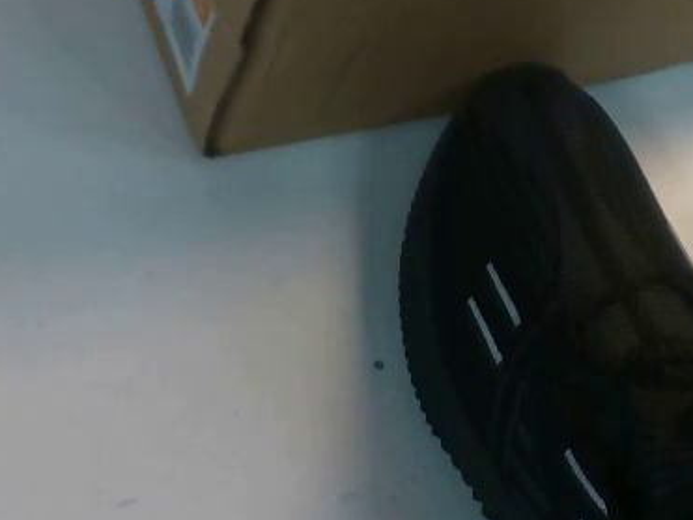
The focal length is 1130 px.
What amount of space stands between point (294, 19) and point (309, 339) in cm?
11.1

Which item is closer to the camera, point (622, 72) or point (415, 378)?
point (415, 378)

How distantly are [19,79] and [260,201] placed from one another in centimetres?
8.6

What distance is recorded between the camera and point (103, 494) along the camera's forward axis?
0.34 meters

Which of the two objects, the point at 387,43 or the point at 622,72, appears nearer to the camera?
the point at 387,43

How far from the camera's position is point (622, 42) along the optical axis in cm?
42.0

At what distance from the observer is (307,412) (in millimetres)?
371

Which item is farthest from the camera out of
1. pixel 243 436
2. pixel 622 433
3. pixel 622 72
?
pixel 622 72

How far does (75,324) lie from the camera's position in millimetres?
361

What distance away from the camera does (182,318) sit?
371mm

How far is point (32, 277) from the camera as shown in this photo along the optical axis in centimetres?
36.2

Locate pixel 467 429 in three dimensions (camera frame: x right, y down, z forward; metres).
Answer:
(0.038, 0.054, 0.355)

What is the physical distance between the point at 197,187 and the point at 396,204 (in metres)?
0.07

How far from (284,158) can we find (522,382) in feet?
0.40

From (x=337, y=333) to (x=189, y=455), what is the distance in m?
0.07

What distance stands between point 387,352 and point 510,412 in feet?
0.20

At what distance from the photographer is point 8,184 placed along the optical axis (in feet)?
1.22

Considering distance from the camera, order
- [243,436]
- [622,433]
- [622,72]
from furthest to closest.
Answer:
[622,72] → [243,436] → [622,433]

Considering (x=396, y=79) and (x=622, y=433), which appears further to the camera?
(x=396, y=79)

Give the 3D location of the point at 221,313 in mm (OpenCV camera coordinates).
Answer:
(-41, 18, 375)

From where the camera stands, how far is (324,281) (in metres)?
0.39

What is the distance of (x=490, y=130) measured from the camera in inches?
14.97

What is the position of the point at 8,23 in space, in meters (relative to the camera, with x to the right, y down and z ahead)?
(-0.110, -0.077, 0.391)
